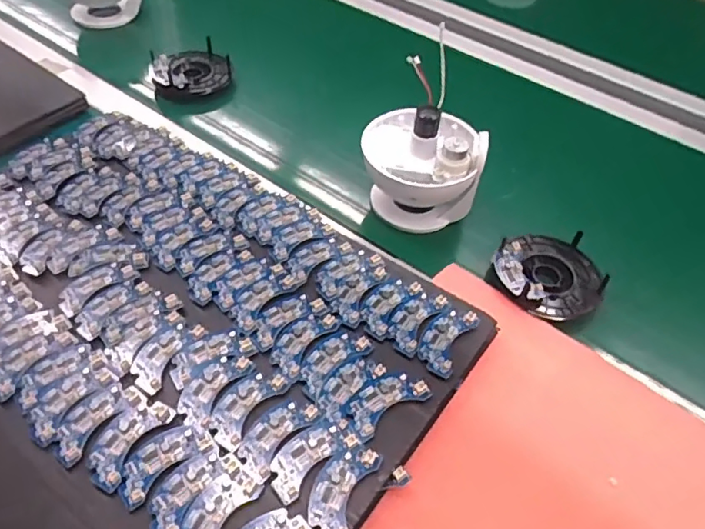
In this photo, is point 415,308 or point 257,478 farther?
point 415,308

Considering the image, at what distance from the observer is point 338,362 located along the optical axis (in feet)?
1.411

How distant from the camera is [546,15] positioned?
1.344 meters

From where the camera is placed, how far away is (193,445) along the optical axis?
385 millimetres

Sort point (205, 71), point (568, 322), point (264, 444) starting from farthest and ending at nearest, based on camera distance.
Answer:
1. point (205, 71)
2. point (568, 322)
3. point (264, 444)

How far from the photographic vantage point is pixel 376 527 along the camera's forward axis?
0.381 meters

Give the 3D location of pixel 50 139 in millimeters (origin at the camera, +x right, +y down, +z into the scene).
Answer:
(-321, -133, 600)

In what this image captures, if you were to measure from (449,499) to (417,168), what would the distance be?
298 mm

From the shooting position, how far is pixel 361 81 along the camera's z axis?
106.4cm

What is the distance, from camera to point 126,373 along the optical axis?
1.384ft

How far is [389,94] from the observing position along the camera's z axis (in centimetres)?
102.5

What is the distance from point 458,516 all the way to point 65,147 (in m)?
0.517

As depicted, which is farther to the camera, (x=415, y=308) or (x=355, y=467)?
(x=415, y=308)

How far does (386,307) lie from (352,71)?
725 mm

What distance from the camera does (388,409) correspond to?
1.343ft

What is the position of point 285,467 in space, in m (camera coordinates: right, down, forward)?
(-0.045, 0.136, 0.378)

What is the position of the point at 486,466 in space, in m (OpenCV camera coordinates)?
(0.099, 0.149, 0.416)

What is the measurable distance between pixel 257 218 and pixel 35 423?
0.245m

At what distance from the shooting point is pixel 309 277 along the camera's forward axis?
0.487 meters

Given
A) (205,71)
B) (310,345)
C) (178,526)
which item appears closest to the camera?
(178,526)

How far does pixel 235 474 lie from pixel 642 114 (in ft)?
2.319

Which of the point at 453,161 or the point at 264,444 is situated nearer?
the point at 264,444

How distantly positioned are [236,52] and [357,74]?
305 millimetres
